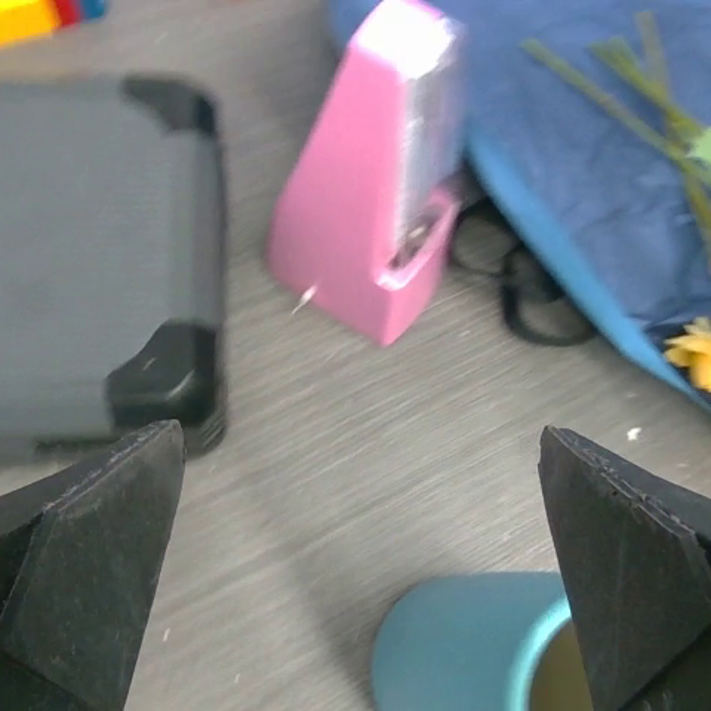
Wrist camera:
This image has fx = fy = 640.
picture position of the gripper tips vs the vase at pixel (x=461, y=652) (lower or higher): higher
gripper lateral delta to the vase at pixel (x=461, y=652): 3.4 cm to the right
